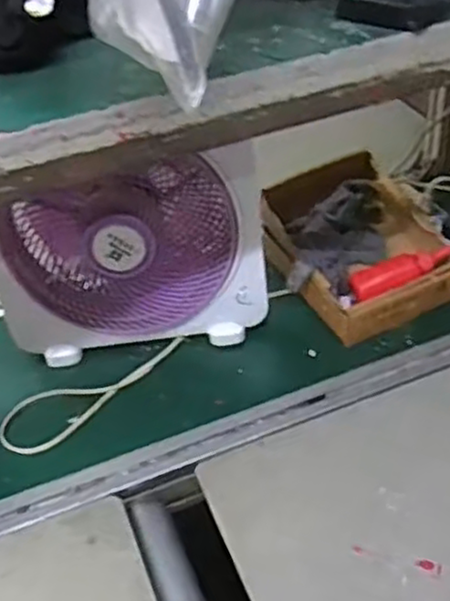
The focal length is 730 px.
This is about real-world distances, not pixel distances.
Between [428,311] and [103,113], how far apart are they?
523 millimetres

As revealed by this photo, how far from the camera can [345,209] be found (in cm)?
95.4

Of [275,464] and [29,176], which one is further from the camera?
[275,464]

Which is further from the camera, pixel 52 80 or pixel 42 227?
pixel 42 227

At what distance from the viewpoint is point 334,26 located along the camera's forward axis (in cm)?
64.5

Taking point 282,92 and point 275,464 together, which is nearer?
point 282,92

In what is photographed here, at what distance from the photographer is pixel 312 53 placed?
1.999 feet

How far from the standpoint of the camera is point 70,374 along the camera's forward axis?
91.5cm

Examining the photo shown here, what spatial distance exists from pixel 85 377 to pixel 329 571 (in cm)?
38.8

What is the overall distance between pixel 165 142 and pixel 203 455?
0.36m

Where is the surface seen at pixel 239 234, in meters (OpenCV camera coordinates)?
(0.017, -0.076, 0.846)

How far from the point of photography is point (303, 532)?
2.341 ft

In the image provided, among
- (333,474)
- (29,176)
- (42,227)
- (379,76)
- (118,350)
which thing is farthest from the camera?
(118,350)

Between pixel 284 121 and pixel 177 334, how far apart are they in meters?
0.37

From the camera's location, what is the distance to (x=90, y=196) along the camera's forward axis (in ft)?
2.70

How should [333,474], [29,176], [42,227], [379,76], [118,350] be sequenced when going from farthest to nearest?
[118,350] → [42,227] → [333,474] → [379,76] → [29,176]

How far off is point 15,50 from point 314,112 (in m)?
0.25

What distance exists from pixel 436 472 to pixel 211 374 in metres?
0.29

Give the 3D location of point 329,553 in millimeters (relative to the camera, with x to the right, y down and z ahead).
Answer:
(101, 242, 694)

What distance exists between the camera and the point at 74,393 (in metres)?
0.89

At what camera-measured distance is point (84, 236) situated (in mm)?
808

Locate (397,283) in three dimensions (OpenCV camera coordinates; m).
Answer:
(0.212, -0.021, 0.894)

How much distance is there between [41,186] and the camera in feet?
1.92
